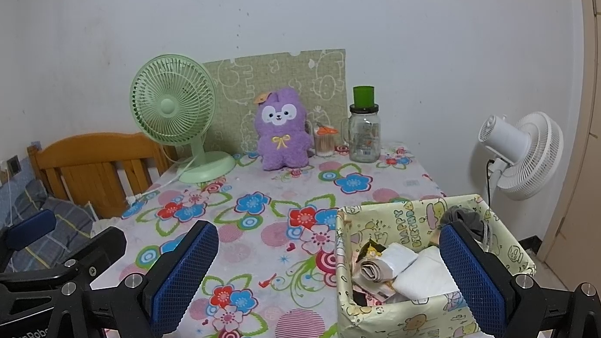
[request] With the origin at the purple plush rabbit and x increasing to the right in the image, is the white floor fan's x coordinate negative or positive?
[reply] positive
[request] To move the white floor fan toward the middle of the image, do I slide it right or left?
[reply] left
